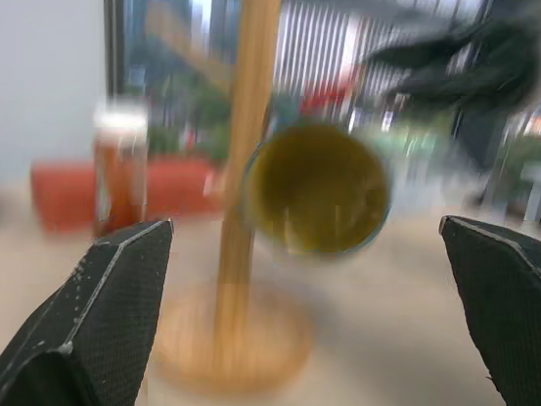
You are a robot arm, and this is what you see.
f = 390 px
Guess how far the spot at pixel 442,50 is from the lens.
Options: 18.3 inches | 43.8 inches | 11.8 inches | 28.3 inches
11.8 inches

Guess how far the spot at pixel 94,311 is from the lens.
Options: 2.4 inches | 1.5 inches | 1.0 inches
2.4 inches

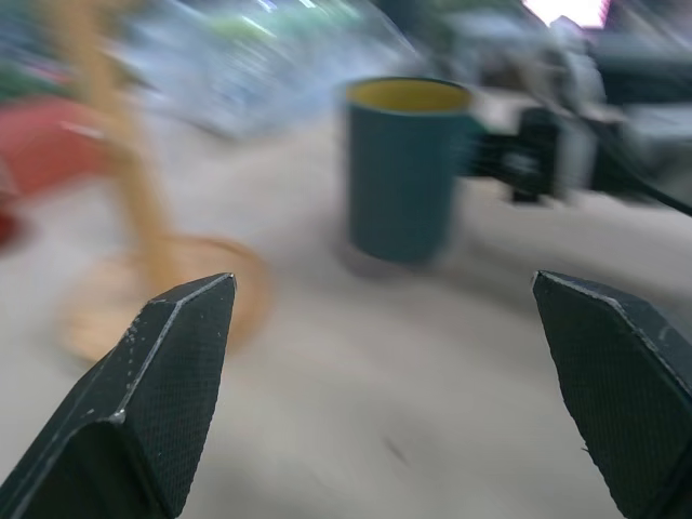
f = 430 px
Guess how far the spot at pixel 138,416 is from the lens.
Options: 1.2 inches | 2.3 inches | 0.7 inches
2.3 inches

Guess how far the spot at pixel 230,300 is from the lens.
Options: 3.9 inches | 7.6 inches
3.9 inches

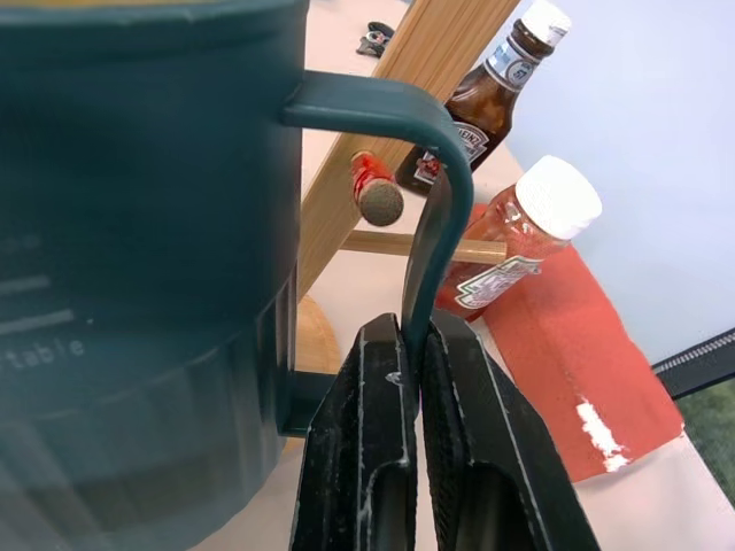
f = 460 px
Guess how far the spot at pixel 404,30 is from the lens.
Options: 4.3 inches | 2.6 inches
4.3 inches

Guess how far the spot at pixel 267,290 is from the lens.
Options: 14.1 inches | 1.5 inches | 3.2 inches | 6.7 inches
3.2 inches

